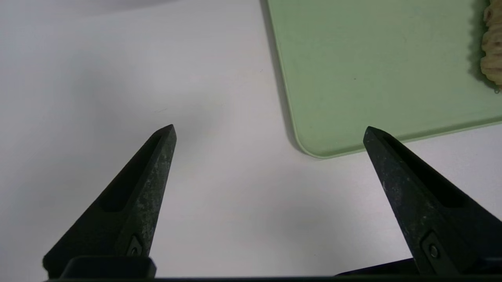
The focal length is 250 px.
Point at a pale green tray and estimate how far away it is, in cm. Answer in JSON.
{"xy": [381, 56], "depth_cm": 30.6}
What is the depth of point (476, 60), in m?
0.307
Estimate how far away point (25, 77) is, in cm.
30.3
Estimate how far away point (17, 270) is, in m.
0.298
